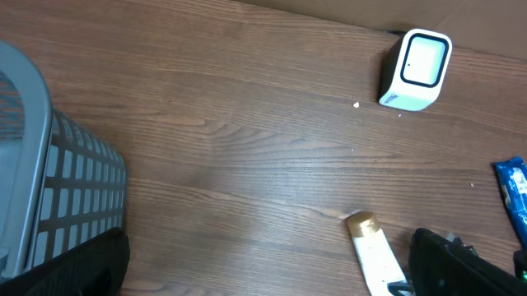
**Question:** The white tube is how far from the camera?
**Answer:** Roughly 16.9 inches.

